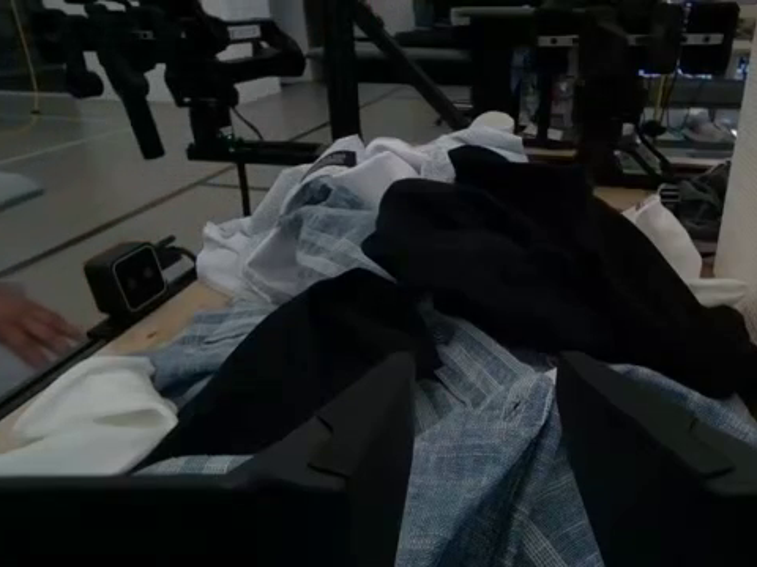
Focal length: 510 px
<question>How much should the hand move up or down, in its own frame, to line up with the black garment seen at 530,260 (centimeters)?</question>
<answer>The TCP, moving up or down in the gripper's own frame to center on the black garment seen at 530,260, needs to go 2.1 centimeters down.</answer>
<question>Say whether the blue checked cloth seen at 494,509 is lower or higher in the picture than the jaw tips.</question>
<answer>The blue checked cloth seen at 494,509 is lower in the picture.</answer>
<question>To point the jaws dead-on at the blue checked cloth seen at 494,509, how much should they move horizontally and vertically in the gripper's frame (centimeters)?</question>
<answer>The gripper should go 0.6 centimeters right and 6.2 centimeters down.</answer>
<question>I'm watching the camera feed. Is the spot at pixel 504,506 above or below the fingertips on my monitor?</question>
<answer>The spot at pixel 504,506 appears below the fingertips in the photo.</answer>
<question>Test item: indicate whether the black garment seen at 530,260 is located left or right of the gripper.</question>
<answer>Right, I think.</answer>
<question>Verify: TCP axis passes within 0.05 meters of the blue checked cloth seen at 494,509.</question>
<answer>No.</answer>
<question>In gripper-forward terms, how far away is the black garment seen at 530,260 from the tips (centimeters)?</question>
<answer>Looks like 14.6 centimeters.</answer>
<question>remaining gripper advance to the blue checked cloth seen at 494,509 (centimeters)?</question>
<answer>Approx. 2.5 centimeters.</answer>
